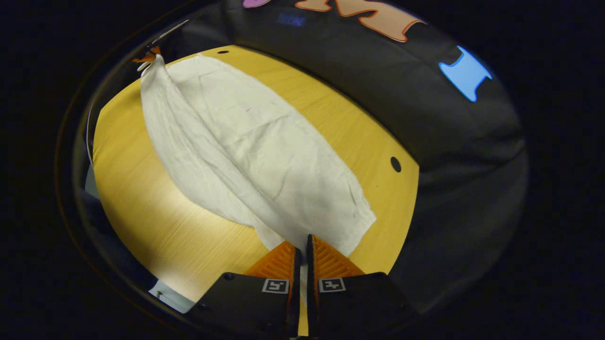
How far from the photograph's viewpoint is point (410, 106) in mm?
277

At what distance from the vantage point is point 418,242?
366 mm
